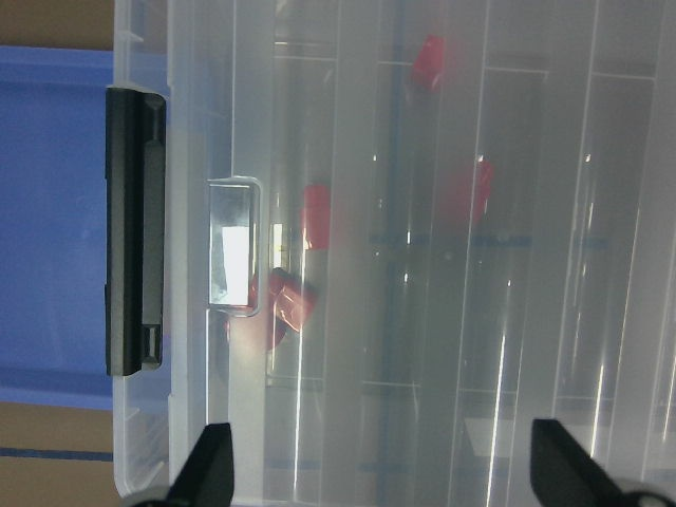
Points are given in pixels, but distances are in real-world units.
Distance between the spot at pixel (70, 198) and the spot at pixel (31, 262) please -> Somewhere around 7.8 cm.
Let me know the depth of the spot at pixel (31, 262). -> That's 48.5 cm.
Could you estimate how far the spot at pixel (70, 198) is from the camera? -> Approximately 47.4 cm.
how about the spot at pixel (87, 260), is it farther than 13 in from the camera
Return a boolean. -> True
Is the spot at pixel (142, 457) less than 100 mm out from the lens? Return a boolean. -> False
